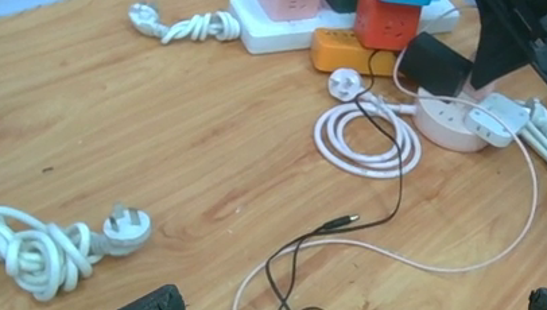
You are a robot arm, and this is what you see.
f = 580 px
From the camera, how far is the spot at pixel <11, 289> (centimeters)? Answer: 46.3
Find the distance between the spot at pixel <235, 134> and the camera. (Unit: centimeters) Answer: 61.0
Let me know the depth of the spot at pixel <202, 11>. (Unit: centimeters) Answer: 74.8
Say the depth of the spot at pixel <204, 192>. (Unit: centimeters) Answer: 55.1
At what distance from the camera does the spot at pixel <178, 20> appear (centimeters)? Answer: 72.9
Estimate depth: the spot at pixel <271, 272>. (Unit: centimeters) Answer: 49.9
